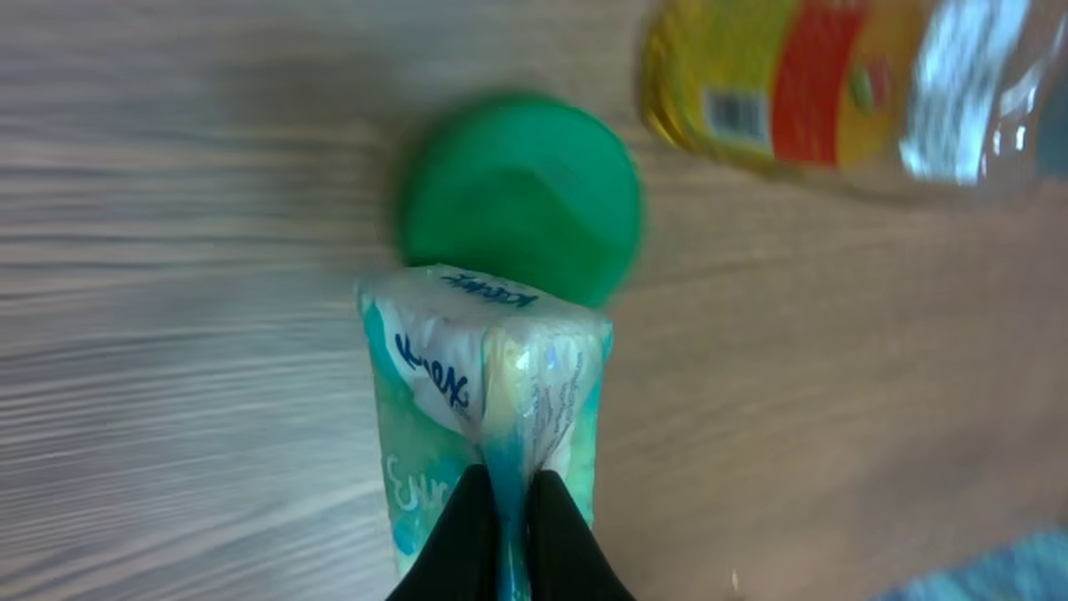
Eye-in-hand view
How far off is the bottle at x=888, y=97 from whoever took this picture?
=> 116mm
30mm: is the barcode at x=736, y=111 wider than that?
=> No
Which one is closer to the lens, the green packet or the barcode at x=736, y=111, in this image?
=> The green packet
